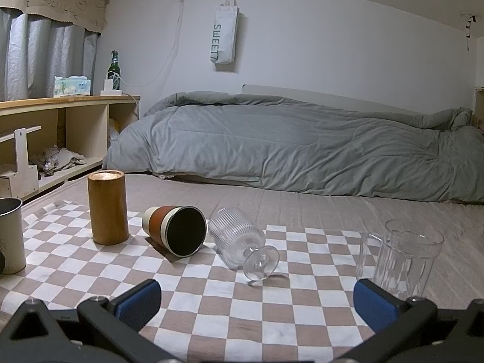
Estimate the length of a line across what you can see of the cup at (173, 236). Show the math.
True size ≈ 7.6 cm
Edges: (173, 254), (174, 206)
Size in the image = √((174 - 173)² + (254 - 206)²) = 48 px
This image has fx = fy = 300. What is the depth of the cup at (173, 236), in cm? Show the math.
Distance = focal length · true size / size in the image = 300 · 7.6 / 48 = 47.5 cm
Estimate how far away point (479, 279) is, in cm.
56.6
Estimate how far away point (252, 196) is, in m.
1.051
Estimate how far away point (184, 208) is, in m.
0.457
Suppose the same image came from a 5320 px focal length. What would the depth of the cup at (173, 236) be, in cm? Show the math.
Distance = focal length · true size / size in the image = 5320 · 7.6 / 48 = 842.3 cm
